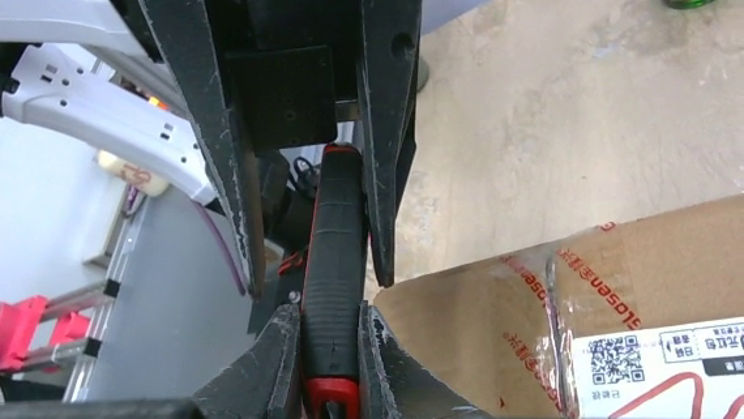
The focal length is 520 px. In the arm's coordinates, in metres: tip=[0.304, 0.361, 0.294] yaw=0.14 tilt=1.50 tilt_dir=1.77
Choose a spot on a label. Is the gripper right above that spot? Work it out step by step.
Label: pixel (679, 372)
Where the gripper would land: (331, 312)
Offset right in the image ≈ 0.072 m
Offset up in the image ≈ -0.010 m
Image right, in the arm's axes = (cos(yaw), sin(yaw)) = (cos(0.14), sin(0.14)) = (0.990, 0.140)
Image up, in the arm's axes = (-sin(yaw), cos(yaw)) = (-0.140, 0.990)
Move = offset right × image right + offset up × image up = 0.072 × (0.990, 0.140) + (-0.010) × (-0.140, 0.990) = (0.073, 0.000) m
Goal = tip + move = (0.304, 0.361) + (0.073, 0.000) = (0.377, 0.361) m
Length of the move = √(0.073² + 0.000²) = 0.073 m
Lined up (within 0.02 m)? 0.073 ≥ 0.02, so no
